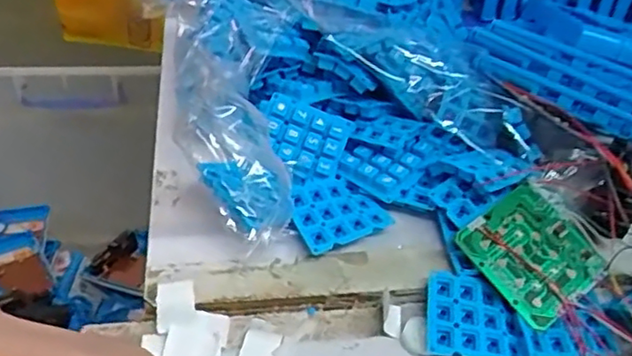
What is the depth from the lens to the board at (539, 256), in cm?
36.9
